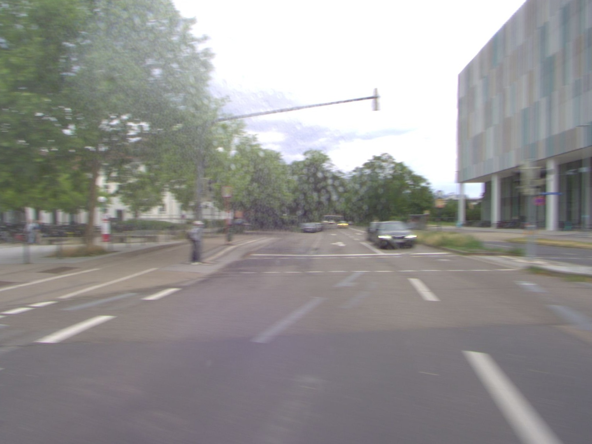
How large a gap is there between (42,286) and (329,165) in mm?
74133

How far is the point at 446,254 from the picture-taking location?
57.7ft

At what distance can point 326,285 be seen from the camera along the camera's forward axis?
372 inches

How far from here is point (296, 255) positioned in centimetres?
1844

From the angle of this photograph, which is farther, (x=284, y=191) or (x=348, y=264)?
(x=284, y=191)

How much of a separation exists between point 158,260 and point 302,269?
585 centimetres

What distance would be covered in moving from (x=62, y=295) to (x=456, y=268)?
1109cm

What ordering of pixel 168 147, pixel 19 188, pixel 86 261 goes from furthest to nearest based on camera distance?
pixel 168 147 → pixel 19 188 → pixel 86 261

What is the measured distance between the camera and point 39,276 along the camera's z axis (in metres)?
10.4

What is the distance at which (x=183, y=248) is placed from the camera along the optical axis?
19259mm

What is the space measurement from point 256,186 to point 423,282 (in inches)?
1187

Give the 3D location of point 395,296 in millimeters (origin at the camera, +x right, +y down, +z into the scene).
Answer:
(1987, 1446, 7876)

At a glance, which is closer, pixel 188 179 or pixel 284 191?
pixel 188 179

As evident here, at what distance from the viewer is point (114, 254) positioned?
15.5m

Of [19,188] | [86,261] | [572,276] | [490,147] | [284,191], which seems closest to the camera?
[572,276]

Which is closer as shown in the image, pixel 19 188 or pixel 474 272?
pixel 474 272

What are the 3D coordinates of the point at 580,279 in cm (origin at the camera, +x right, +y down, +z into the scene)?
(671, 131, 963)

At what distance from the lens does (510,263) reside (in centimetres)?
1330

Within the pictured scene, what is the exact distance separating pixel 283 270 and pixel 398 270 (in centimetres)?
369

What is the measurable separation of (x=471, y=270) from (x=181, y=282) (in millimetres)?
8578

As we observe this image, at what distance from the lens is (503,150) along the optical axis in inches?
2221

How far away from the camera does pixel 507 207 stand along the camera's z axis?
74.3 meters

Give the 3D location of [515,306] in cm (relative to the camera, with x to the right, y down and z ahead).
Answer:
(377, 139, 691)
